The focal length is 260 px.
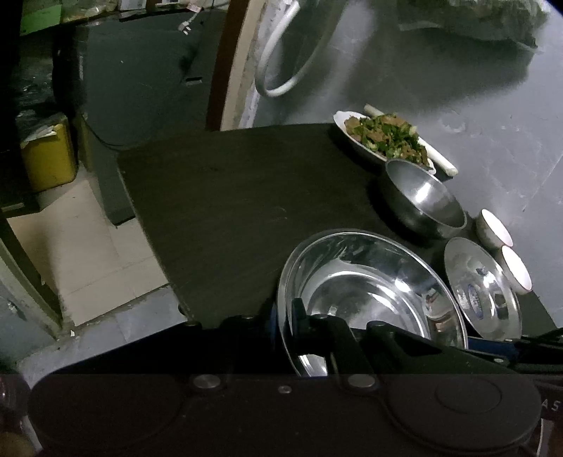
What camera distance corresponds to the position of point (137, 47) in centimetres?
53.6

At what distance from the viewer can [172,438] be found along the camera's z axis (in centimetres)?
3.7

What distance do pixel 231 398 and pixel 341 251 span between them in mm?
165

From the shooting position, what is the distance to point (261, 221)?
0.242m

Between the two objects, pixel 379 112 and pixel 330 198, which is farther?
pixel 379 112

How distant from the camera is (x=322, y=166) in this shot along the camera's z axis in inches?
13.46

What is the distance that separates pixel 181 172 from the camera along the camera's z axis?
10.09 inches

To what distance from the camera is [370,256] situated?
0.686 feet

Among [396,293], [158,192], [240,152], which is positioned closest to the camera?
[396,293]

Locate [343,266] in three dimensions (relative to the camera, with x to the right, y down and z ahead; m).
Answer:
(0.048, 0.021, 0.206)

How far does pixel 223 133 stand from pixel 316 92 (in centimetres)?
36.5

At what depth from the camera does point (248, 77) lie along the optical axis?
1.805ft

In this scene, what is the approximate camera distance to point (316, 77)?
55.2 centimetres

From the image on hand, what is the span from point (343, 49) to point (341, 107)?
145 mm

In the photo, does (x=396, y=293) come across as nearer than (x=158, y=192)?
Yes

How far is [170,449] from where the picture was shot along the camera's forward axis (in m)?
0.034

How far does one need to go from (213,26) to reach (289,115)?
43.8 cm

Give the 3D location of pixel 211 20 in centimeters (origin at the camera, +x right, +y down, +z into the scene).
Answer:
(-23.5, -70.8, 59.5)

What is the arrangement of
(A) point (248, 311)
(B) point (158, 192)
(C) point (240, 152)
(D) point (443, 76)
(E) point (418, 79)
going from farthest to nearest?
(E) point (418, 79)
(D) point (443, 76)
(C) point (240, 152)
(B) point (158, 192)
(A) point (248, 311)

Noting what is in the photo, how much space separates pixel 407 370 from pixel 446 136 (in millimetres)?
491

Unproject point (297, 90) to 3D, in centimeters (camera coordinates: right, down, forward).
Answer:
(3.4, -39.4, 61.1)

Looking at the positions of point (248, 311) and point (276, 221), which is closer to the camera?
point (248, 311)

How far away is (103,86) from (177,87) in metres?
0.270
